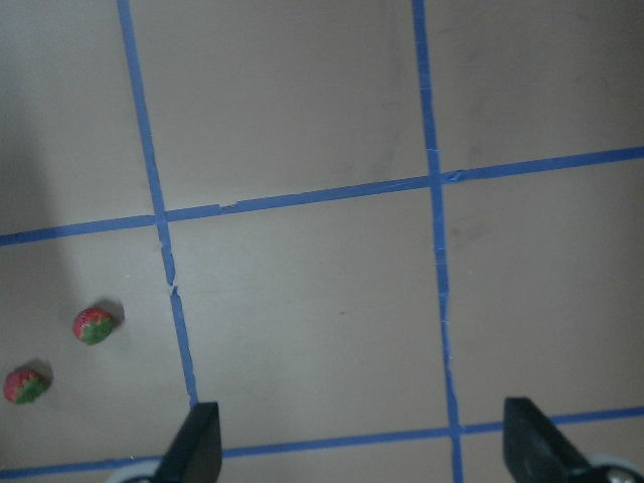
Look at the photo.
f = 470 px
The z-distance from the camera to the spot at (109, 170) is 0.411 metres.
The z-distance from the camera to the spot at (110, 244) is 0.423 metres.
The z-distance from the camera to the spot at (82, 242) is 0.424 metres.
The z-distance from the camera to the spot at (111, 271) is 0.427 metres.
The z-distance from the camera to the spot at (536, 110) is 0.386 metres.
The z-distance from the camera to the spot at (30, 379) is 0.439 metres.
